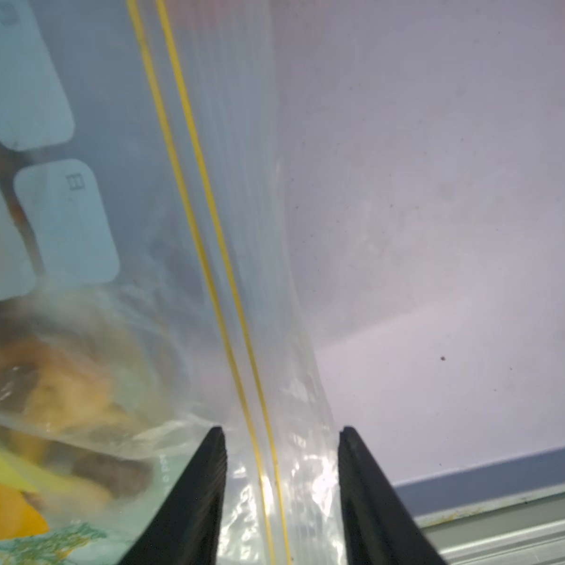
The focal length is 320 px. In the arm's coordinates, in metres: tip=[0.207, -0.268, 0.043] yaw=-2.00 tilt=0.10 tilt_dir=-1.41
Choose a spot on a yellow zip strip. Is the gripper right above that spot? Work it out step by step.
Yellow zip strip: pixel (243, 403)
Where the gripper would land: (268, 365)
Error right in the picture ≈ -0.010 m
Error up in the picture ≈ -0.009 m
Picture right, in the arm's axes = (cos(yaw), sin(yaw)) = (cos(-2.00), sin(-2.00)) = (-0.416, -0.909)
Picture up, in the arm's axes = (-sin(yaw), cos(yaw)) = (0.909, -0.416)
Move = error right × picture right + error up × picture up = -0.010 × (-0.416, -0.909) + (-0.009) × (0.909, -0.416) = (-0.004, 0.013) m
Goal = tip + move = (0.207, -0.268) + (-0.004, 0.013) = (0.203, -0.255) m
Distance to move = √((-0.004)² + 0.013²) = 0.014 m
Lined up (within 0.02 m)? 0.014 < 0.02, so yes
